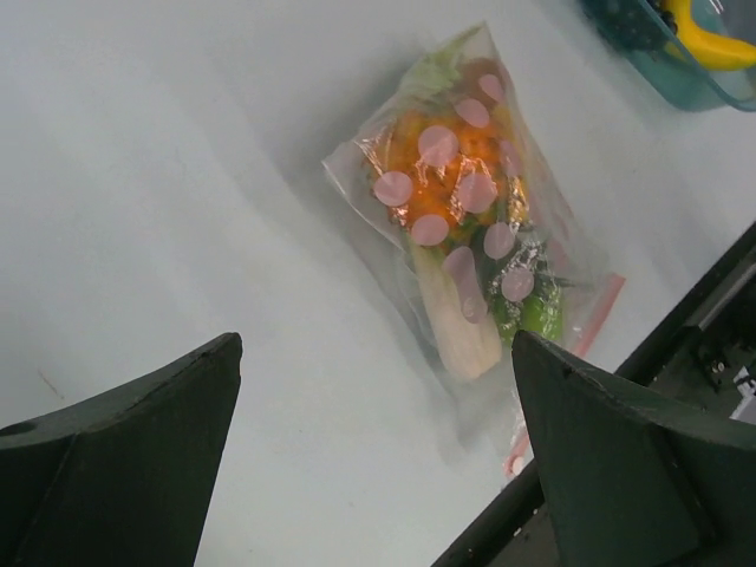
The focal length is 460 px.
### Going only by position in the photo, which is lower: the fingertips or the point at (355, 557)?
the point at (355, 557)

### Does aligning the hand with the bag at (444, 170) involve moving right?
yes

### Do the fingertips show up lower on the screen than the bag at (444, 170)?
yes

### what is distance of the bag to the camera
approximately 0.307 meters

